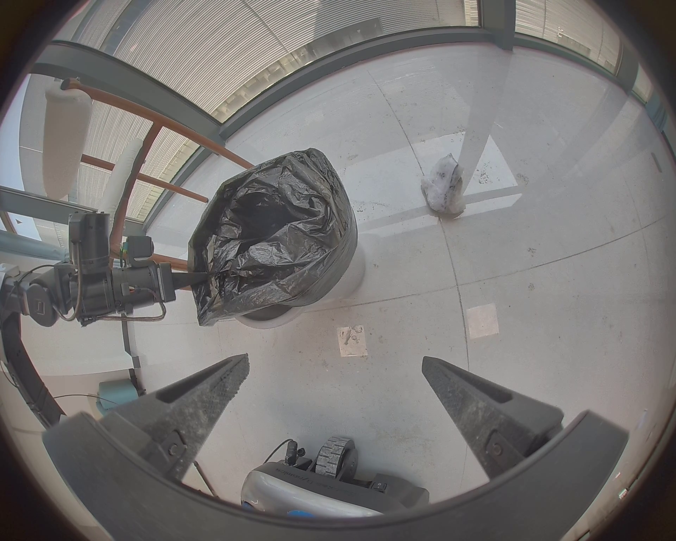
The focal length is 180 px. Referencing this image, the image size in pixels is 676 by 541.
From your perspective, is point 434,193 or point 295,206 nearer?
point 295,206

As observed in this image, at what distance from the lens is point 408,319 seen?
0.376m

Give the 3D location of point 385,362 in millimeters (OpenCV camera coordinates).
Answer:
(111, 210, 385)

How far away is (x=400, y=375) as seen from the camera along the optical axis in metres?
0.368

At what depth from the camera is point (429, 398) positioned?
0.334 m

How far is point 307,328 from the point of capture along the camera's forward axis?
0.472 metres

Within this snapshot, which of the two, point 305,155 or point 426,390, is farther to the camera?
point 426,390

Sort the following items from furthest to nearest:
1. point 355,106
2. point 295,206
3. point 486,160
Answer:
point 355,106, point 486,160, point 295,206

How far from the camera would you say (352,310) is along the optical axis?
1.403 ft

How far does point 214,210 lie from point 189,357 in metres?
0.916

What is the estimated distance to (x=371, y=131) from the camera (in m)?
0.448

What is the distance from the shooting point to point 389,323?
391 millimetres

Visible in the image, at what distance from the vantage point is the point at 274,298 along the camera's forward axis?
179mm

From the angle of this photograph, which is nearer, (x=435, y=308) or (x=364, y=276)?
(x=435, y=308)

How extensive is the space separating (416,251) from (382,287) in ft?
0.363

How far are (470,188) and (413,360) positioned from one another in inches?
16.16

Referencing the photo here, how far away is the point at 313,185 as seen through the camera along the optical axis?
0.196m

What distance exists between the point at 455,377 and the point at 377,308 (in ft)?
1.142

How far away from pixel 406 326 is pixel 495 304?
0.199m

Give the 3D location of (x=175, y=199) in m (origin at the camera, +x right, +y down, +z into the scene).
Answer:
(-1.133, -0.501, 0.973)

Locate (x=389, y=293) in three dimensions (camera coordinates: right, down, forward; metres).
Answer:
(0.118, 0.050, 0.398)

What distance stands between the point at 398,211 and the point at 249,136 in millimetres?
785

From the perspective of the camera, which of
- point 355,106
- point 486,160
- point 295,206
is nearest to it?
point 295,206
